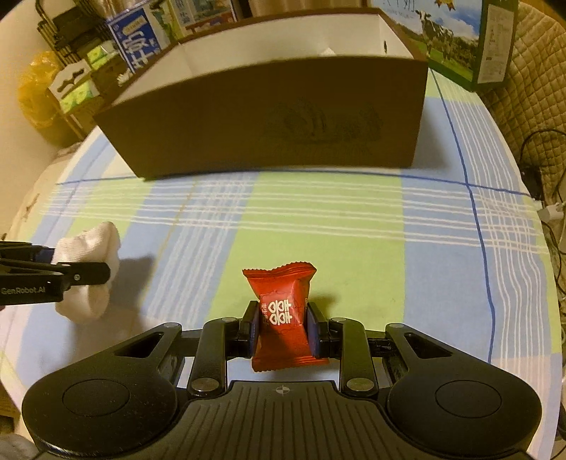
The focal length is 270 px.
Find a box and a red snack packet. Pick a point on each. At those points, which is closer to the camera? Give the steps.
Box: at (321, 87), depth ≈ 17.9 cm
Red snack packet: at (282, 289), depth ≈ 13.6 cm
Depths: 13.6 < 17.9
Answer: red snack packet
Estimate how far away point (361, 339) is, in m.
0.081
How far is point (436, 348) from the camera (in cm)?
7.0
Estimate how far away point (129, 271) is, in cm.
24.3
